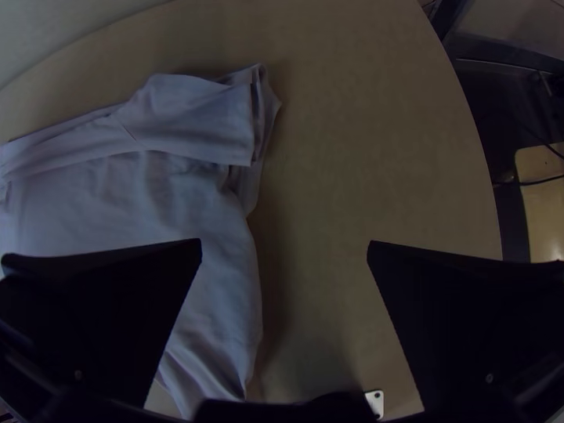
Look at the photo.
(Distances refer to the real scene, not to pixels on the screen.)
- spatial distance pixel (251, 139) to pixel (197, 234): 0.121 m
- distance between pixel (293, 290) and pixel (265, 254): 0.051 m
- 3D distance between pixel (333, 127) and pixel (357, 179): 0.070 m
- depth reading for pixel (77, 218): 0.313 m
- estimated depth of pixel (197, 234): 0.281 m
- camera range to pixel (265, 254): 0.299 m
